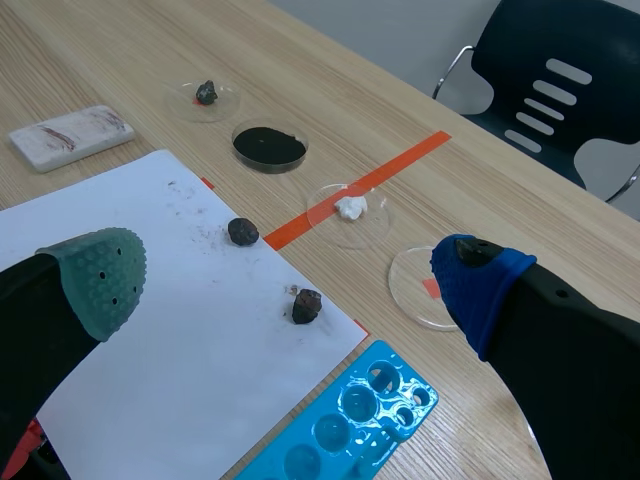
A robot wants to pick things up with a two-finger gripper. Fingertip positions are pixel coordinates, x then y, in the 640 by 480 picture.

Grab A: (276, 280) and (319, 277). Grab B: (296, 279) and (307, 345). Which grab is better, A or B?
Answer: B

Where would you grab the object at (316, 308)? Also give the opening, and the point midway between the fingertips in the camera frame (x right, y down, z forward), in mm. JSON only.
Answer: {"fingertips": [[281, 303], [331, 316]], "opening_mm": 43, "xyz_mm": [-16, 61, 328]}

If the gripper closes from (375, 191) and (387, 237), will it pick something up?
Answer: No

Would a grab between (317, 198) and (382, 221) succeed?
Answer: Yes

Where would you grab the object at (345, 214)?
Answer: [[347, 190], [355, 236]]

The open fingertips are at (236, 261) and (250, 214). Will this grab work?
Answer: Yes

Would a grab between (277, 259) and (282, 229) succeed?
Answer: No

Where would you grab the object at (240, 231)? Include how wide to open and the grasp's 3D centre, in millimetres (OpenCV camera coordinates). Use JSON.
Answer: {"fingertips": [[221, 221], [263, 252]], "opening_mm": 53, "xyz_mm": [-78, -1, 366]}

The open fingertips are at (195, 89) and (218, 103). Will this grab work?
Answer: Yes

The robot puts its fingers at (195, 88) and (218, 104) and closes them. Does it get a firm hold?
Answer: Yes

